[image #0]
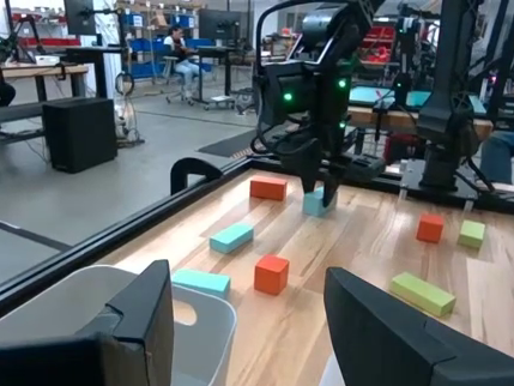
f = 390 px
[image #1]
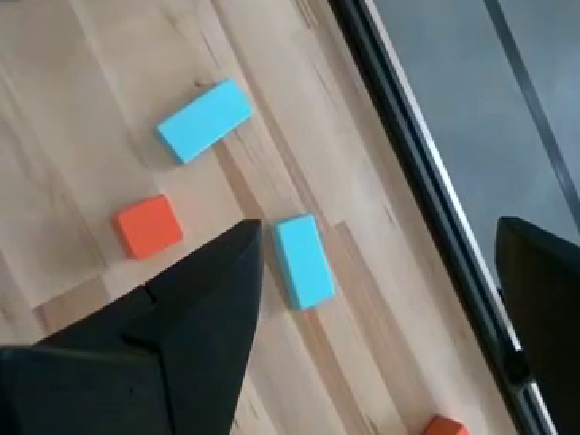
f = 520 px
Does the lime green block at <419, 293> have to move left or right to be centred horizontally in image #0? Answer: Left.
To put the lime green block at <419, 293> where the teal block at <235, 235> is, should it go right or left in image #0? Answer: Left.
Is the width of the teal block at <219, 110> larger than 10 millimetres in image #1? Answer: Yes.
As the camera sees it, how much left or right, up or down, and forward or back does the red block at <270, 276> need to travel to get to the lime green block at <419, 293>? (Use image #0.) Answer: Right: 157 millimetres; down: 17 millimetres; back: 8 millimetres.
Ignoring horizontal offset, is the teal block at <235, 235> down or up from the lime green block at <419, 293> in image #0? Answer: Up.
